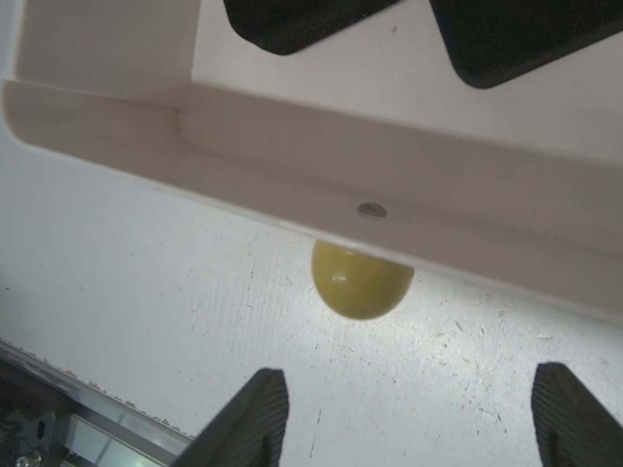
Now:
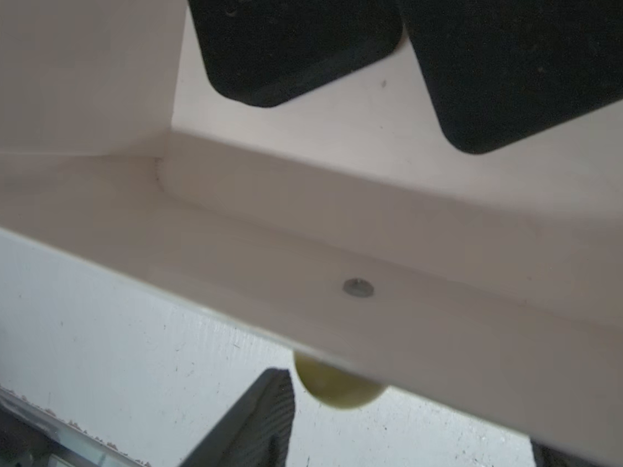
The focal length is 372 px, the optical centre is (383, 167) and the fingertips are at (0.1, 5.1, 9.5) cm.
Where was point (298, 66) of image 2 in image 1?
[314, 6]
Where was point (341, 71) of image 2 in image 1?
[354, 14]
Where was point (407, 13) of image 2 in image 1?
out of view
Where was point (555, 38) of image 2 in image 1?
out of view
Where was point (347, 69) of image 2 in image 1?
[360, 13]
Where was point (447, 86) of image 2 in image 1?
[455, 14]
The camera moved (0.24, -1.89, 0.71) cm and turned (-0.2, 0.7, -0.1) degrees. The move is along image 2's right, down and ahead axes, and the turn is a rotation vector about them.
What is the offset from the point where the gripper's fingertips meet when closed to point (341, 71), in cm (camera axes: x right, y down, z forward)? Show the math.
Match in image 1: (354, 14)
Lens distortion: small, but non-square pixels can throw off triangulation
Depth by eye ≈ 12.0 cm
Right of the camera ≈ -1.4 cm
Down from the camera ≈ -2.9 cm
Offset = (right, down, depth) - fingertips = (-1.4, -2.9, 12.0) - (0.1, 5.1, 9.5) = (-1.5, -8.0, 2.5) cm
Is that point where the fingertips would close? no
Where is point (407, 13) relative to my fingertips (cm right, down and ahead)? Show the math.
Match in image 1: out of view, so can't triangulate
Depth by eye ≈ 10.5 cm
Right of the camera ≈ 0.7 cm
Down from the camera ≈ -4.1 cm
Offset = (right, down, depth) - fingertips = (0.7, -4.1, 10.5) - (0.1, 5.1, 9.5) = (0.6, -9.2, 1.0) cm
Is that point where the fingertips would close? no
